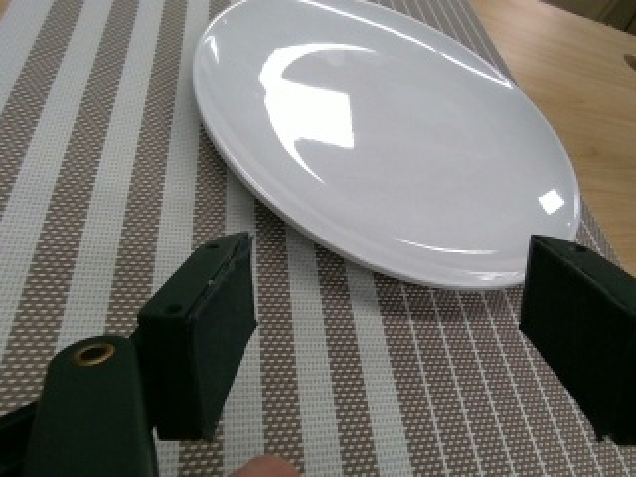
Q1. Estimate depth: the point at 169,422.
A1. About 7.2 cm.

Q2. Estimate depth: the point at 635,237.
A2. About 24.1 cm.

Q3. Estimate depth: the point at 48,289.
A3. About 13.4 cm.

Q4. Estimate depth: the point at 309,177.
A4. About 18.9 cm.

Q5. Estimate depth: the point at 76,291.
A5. About 13.6 cm.

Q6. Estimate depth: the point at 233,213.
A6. About 16.8 cm.

